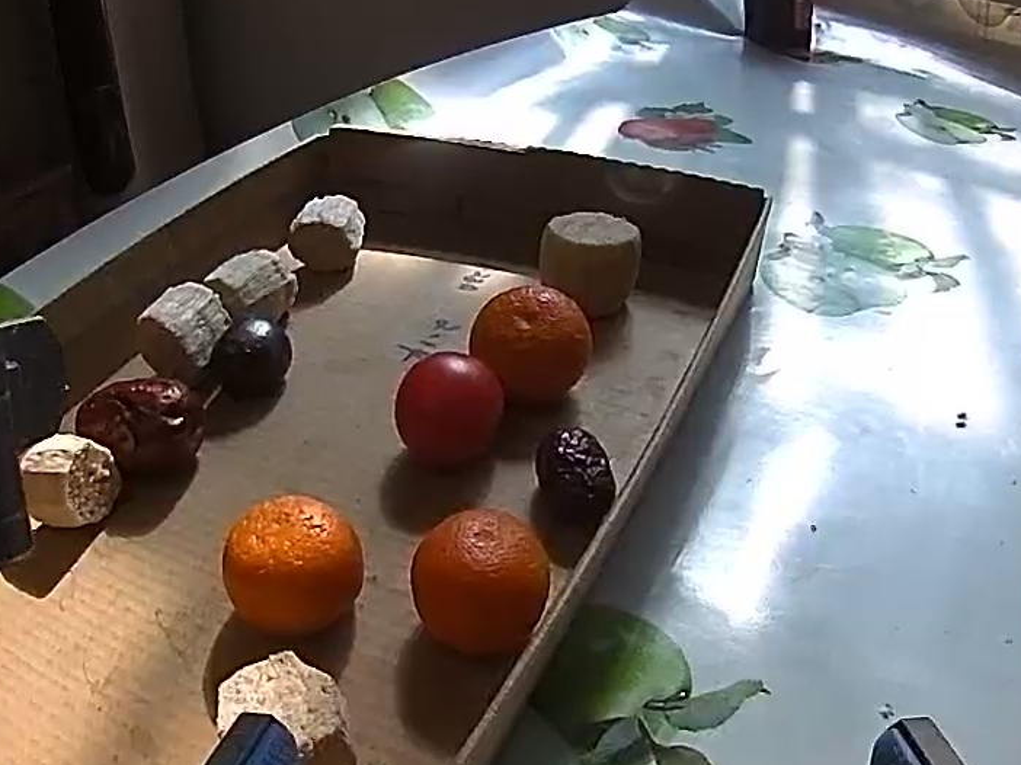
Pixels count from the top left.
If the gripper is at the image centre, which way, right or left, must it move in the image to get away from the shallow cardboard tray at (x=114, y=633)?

right

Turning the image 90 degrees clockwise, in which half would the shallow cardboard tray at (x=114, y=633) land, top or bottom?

top

